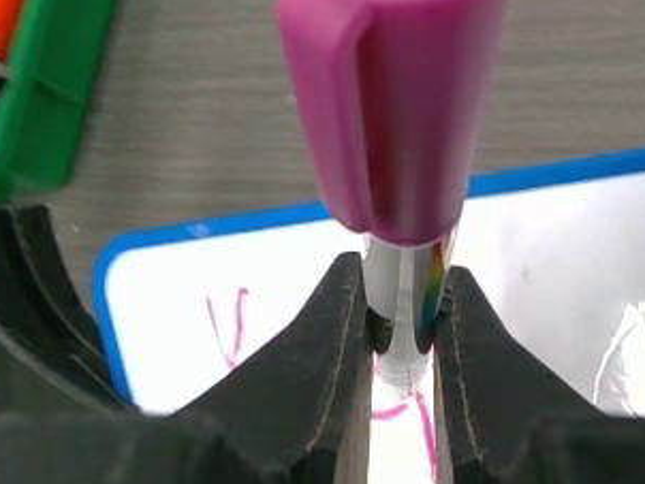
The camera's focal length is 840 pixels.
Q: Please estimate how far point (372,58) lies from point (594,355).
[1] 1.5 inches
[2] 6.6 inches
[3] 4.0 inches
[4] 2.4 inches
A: 2
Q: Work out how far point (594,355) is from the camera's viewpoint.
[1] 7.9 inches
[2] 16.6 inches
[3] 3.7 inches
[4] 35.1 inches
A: 1
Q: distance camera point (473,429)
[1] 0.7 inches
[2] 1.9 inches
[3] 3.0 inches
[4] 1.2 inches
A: 3
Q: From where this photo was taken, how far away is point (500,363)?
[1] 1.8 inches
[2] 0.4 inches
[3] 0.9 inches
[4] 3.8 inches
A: 4
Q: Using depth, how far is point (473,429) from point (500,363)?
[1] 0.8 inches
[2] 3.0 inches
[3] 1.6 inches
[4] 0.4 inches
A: 1
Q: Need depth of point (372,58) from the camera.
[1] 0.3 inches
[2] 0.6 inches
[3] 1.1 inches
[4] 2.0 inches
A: 4
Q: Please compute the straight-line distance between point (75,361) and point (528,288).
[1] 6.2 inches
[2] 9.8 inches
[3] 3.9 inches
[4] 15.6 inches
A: 1
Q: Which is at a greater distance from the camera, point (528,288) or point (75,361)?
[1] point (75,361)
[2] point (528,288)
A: 1
